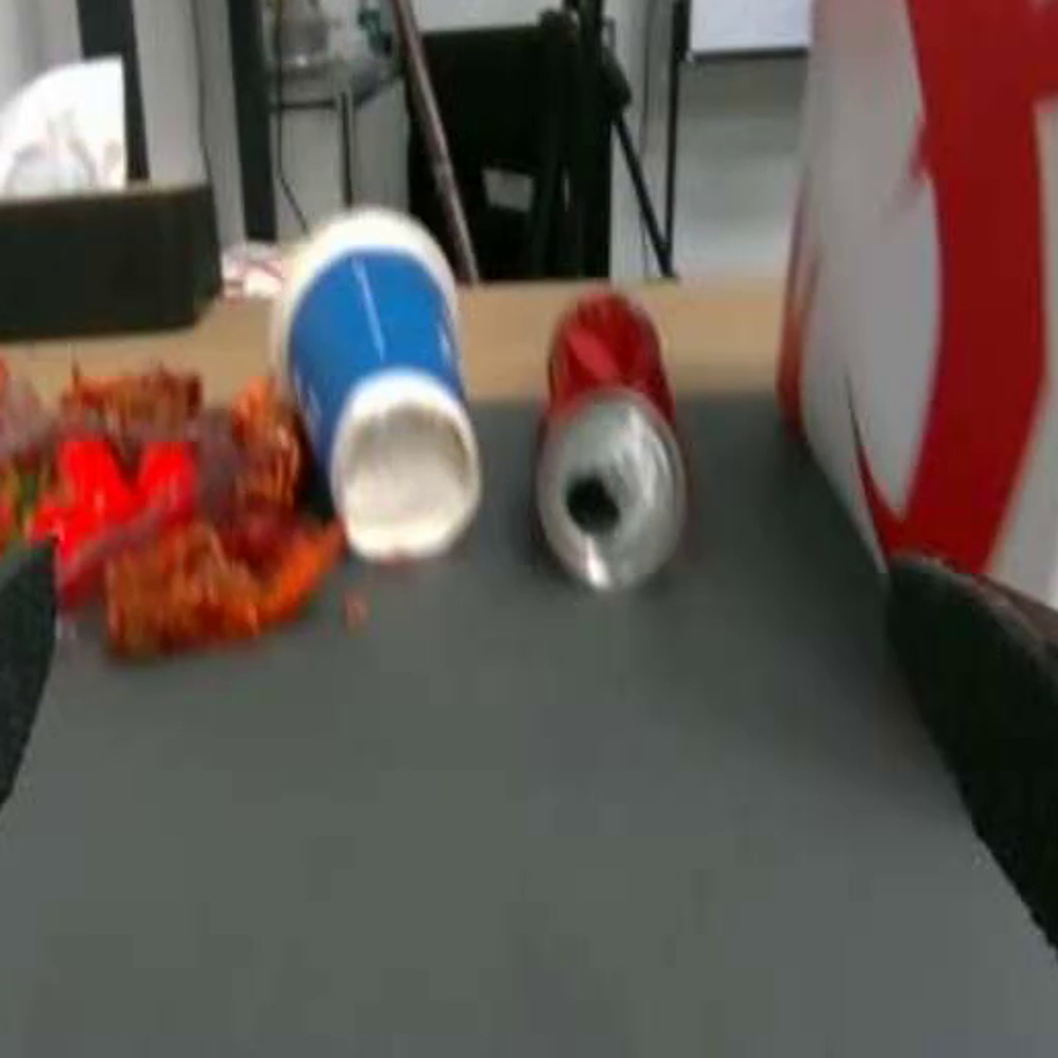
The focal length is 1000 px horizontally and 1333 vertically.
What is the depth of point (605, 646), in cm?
33.8
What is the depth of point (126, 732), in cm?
31.6
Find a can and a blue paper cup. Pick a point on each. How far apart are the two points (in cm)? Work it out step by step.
Can: at (609, 444), depth ≈ 36.5 cm
Blue paper cup: at (362, 315), depth ≈ 41.8 cm
Gap in the image plane ≈ 10.1 cm
Depth gap = 41.8 − 36.5 = 5.3 cm
Distance = √(gap in the image plane² + depth gap²) = √(10.1² + 5.3²) = 11.4 cm
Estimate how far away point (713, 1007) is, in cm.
21.6
